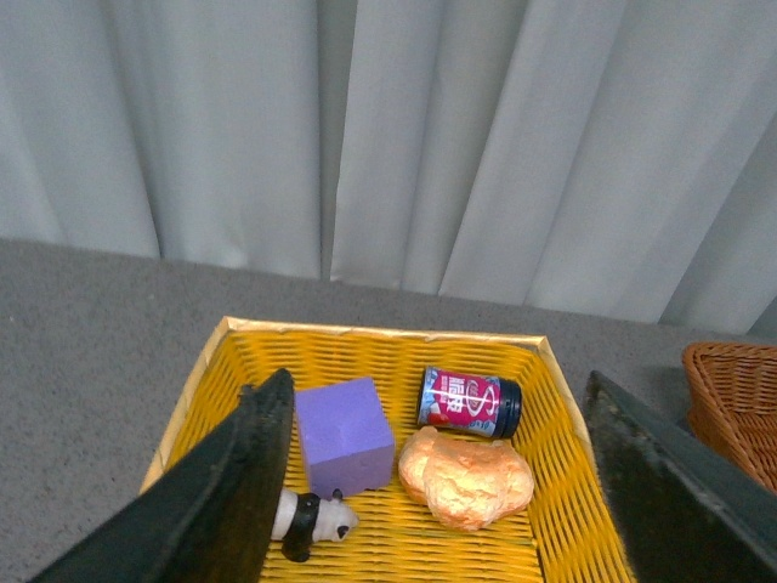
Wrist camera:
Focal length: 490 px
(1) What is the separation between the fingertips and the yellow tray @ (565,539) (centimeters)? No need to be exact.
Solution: 28
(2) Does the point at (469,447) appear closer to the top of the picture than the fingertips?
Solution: no
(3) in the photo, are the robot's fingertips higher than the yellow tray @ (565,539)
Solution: yes
